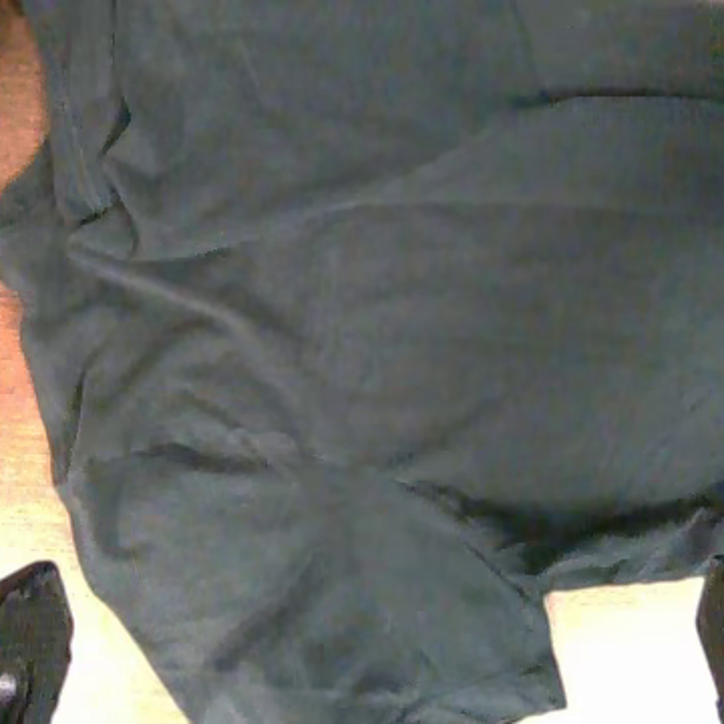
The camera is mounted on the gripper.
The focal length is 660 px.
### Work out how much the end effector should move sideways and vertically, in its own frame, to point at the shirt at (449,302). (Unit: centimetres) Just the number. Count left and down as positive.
[-3.1, 5.3]

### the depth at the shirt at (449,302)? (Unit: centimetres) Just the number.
35.0

